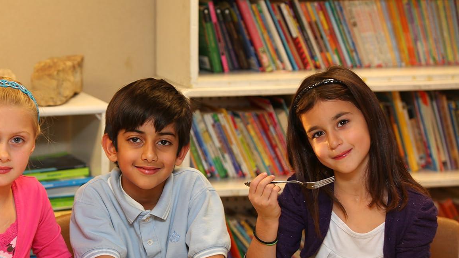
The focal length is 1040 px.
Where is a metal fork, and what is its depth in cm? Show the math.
Pixel: (307, 183)
Endpoints: (244, 183), (335, 180)
Size in pixels = sqrt((335 - 244)^2 + (183 - 180)^2) = 91 px
Actual size: about 19.1 cm
Depth = focal length * actual size / size in pixels = 1040 * 19.1 / 91 = 218.3 cm
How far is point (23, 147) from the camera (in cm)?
202.1
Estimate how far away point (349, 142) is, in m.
2.145
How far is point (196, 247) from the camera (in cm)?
211.0
